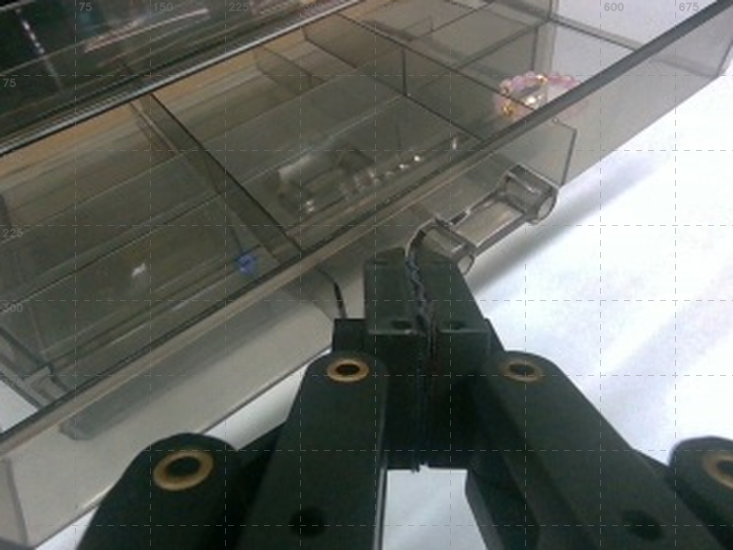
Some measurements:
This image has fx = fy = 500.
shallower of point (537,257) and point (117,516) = point (117,516)
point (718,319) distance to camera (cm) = 18.0
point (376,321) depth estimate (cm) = 8.0
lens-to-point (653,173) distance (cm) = 23.3
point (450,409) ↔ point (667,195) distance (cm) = 19.6
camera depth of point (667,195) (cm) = 22.3
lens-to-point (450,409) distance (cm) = 8.0
